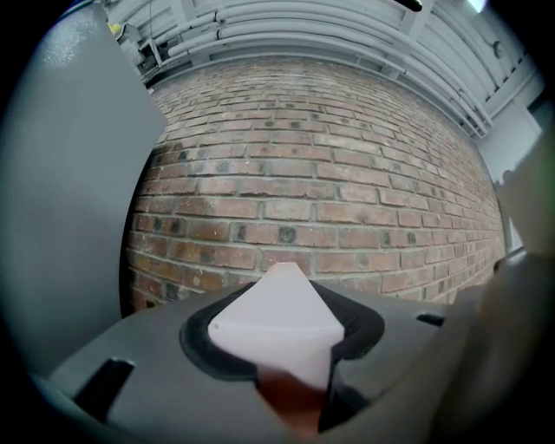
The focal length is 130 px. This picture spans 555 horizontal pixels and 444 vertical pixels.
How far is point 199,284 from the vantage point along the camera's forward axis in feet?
0.86

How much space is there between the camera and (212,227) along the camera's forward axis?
0.29 metres

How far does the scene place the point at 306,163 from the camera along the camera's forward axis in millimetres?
330

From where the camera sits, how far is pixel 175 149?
35.7 centimetres

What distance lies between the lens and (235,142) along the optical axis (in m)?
0.35

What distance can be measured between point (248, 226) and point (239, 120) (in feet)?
1.22

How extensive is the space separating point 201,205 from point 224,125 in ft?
0.97

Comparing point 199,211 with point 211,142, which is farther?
point 211,142

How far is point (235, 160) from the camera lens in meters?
0.34

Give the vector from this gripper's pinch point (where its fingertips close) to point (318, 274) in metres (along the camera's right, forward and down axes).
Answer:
(0.078, 0.156, 0.065)

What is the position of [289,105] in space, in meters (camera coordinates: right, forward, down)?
(0.037, 0.396, -0.429)

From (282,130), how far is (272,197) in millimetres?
232

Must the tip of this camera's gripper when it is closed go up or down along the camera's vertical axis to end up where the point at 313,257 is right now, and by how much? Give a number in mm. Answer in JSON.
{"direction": "down", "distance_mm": 30}

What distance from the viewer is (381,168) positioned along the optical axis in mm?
329

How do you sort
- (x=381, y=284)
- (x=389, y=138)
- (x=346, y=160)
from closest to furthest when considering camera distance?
(x=381, y=284)
(x=346, y=160)
(x=389, y=138)

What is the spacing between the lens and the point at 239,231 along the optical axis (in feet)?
0.95

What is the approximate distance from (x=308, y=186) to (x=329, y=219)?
96 mm

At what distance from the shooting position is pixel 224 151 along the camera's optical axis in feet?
1.13

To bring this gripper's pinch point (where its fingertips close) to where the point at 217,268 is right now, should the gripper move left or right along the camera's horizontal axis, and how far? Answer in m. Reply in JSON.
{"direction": "left", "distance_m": 0.148}

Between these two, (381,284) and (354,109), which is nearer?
(381,284)

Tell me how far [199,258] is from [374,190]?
0.49m

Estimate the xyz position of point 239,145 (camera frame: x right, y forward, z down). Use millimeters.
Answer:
(-117, 349, -222)

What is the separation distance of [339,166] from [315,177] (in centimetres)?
8.5

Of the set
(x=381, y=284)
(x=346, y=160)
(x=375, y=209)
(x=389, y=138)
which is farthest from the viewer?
(x=389, y=138)

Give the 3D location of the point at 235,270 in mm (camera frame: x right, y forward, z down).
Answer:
(-96, 269, 110)

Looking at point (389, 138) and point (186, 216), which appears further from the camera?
point (389, 138)

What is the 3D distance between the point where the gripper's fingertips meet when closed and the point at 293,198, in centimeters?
22.5
